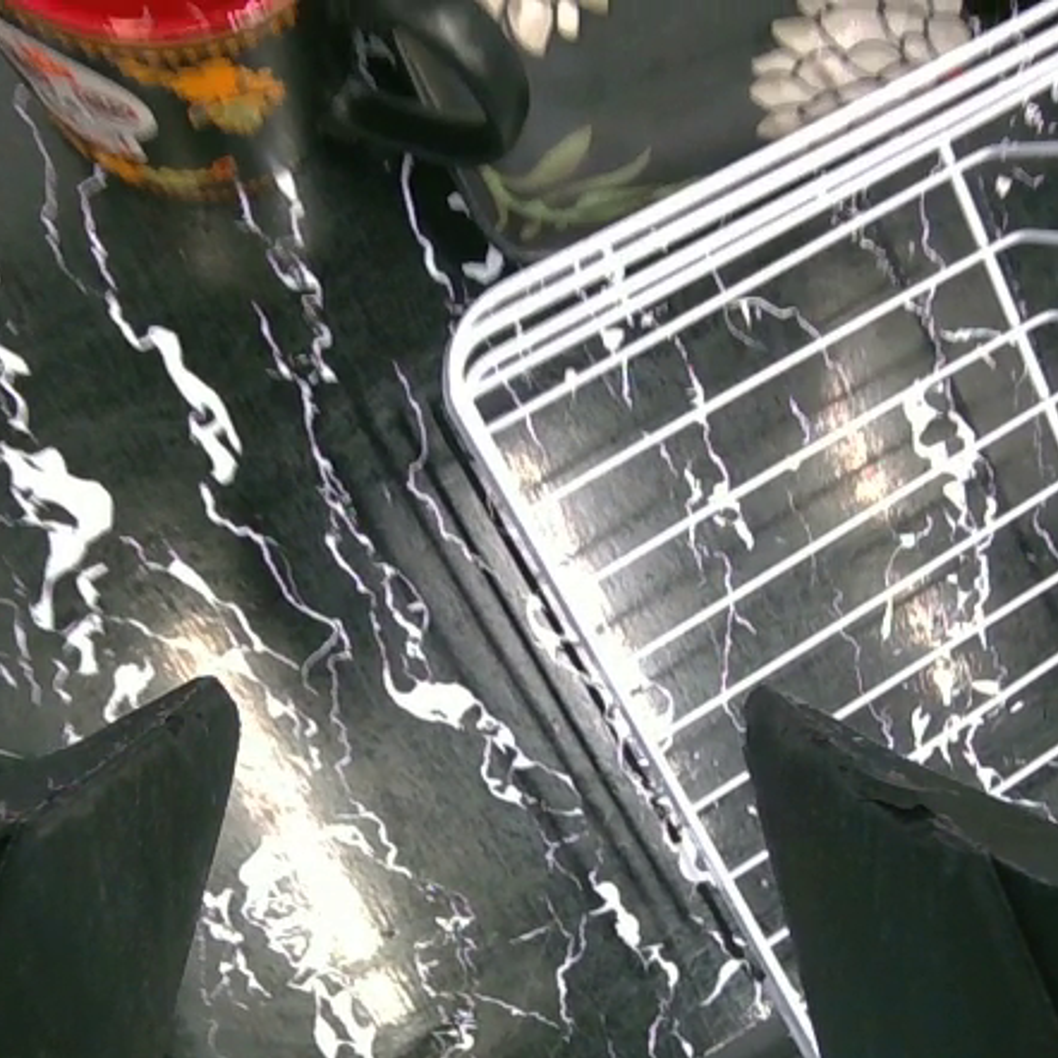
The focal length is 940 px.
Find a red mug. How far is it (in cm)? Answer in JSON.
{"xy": [192, 96], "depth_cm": 22.1}
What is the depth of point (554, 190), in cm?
30.3
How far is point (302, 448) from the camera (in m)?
0.311
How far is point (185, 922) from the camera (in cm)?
12.3
